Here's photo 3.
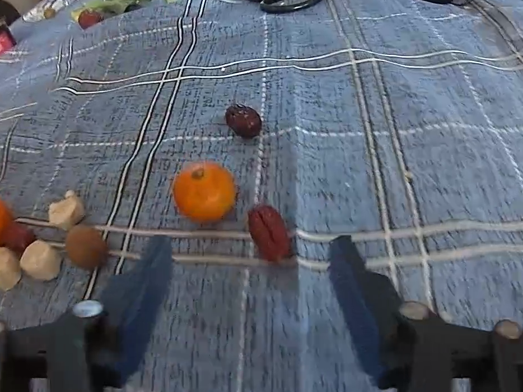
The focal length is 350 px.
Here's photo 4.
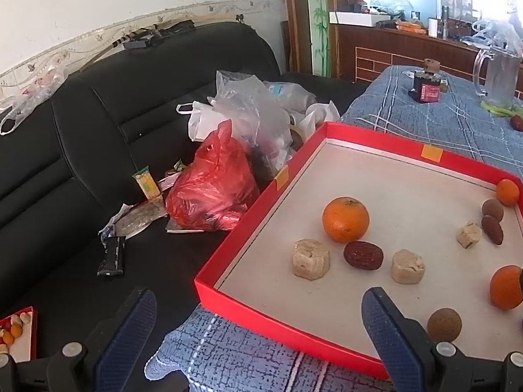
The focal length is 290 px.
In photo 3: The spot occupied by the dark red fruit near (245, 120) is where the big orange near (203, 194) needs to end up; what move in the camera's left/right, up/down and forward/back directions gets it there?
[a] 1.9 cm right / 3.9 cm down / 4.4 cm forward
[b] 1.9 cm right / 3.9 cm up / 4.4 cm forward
b

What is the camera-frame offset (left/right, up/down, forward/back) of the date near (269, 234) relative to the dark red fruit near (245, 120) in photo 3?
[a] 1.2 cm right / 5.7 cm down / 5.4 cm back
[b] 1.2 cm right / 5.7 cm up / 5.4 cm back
a

